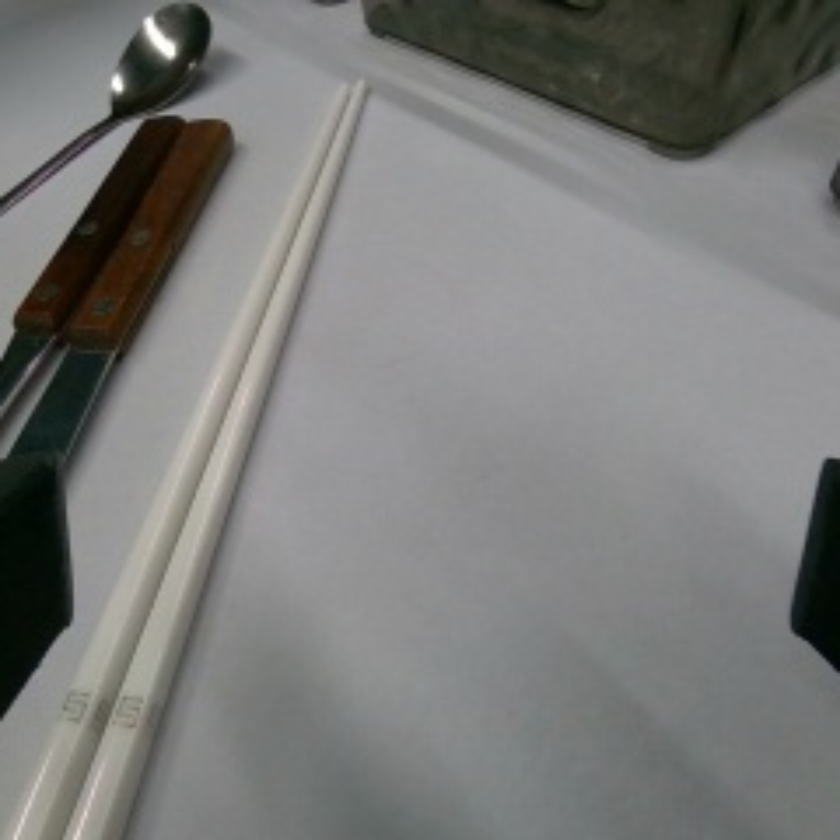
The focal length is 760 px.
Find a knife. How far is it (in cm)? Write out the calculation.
Pixel: (110, 316)
Opposite edges: (100, 280), (149, 307)
Size in the image = √((149 − 100)² + (307 − 280)²) = 56 px
Actual size ≈ 1.4 cm
Distance from the camera = focal length × actual size ÷ size in the image = 760 × 1.4 ÷ 56 = 19.0 cm
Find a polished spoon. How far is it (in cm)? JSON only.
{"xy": [159, 61], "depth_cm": 27.2}
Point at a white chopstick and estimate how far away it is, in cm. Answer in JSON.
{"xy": [47, 806], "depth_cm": 12.2}
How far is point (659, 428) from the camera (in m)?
0.15
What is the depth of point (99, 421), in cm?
17.8
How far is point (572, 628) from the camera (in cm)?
12.9
